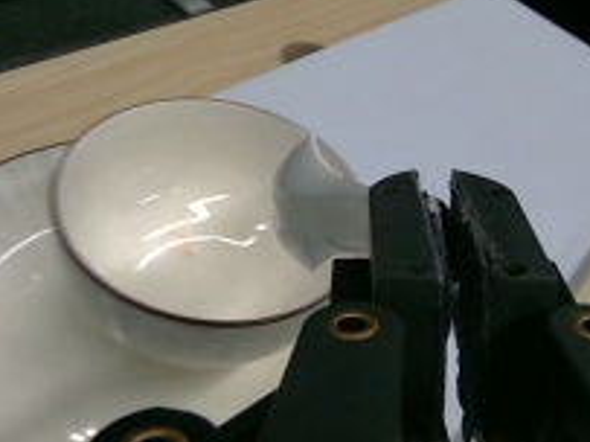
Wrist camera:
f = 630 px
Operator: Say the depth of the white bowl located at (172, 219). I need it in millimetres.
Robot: ~292mm
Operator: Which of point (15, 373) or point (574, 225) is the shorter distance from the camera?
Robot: point (15, 373)
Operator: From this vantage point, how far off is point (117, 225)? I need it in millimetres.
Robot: ~270mm
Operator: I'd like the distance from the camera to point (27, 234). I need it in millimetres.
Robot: ~289mm
